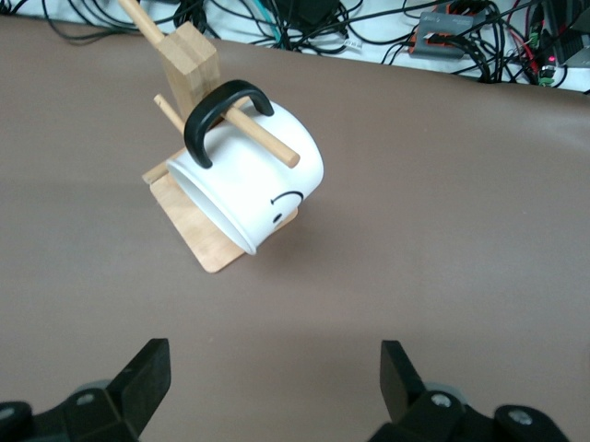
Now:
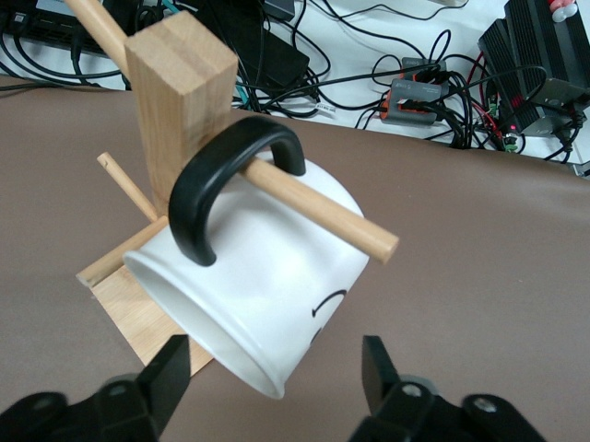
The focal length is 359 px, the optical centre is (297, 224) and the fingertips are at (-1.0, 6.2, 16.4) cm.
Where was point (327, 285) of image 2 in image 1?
[284, 187]
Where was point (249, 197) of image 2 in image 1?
[235, 129]
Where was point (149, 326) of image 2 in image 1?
[197, 226]
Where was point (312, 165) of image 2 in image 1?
[280, 108]
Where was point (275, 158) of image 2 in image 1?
[254, 105]
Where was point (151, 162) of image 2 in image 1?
[180, 106]
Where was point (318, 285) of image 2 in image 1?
[277, 186]
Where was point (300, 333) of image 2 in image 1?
[264, 214]
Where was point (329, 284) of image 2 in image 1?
[286, 186]
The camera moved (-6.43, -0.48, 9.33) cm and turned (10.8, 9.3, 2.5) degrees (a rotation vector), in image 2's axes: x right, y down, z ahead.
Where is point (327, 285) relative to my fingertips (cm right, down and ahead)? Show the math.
Match in image 1: (284, 187)
Lens distortion: small
With the camera's turn undone = (284, 187) rotated by (-10.8, -9.3, -2.5) degrees = (225, 257)
Disparity in x = 225 - 327 = -102 px
Pixels from centre = 225 - 297 = -72 px
Depth = (focal length × move right - pixels from centre × move ahead) / disparity = (359 × (-6.43) - (-72) × 9.33) / (-102) = (-2308.37 - (-671.76)) / (-102) = -1636.61 / (-102) = 16.0 cm
Right of the camera = (x - centre x) × depth / focal length = (327 - 297) × 16.0 / 359 = 1.3 cm
Down from the camera = (y - centre y) × depth / focal length = (285 - 224) × 16.0 / 359 = 2.7 cm
From the fingertips = (right, down, depth) - fingertips = (1.3, 2.7, 16.0) - (-1.0, 6.2, 16.4) = (2.3, -3.5, -0.4) cm
Would closing now pinch that exact spot? no
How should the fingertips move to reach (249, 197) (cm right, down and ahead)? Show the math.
Match in image 1: (235, 129)
Lens distortion: small
With the camera's turn undone = (235, 129) rotated by (-10.8, -9.3, -2.5) degrees = (173, 200)
Disparity in x = 173 - 249 = -76 px
Pixels from centre = 173 - 297 = -124 px
Depth = (focal length × move right - pixels from centre × move ahead) / disparity = (359 × (-6.43) - (-124) × 9.33) / (-76) = (-2308.37 - (-1156.92)) / (-76) = -1151.45 / (-76) = 15.2 cm
Right of the camera = (x - centre x) × depth / focal length = (249 - 297) × 15.2 / 359 = -2.0 cm
Down from the camera = (y - centre y) × depth / focal length = (197 - 224) × 15.2 / 359 = -1.1 cm
From the fingertips = (right, down, depth) - fingertips = (-2.0, -1.1, 15.2) - (-1.0, 6.2, 16.4) = (-1.0, -7.3, -1.2) cm
Would closing now pinch that exact spot? no
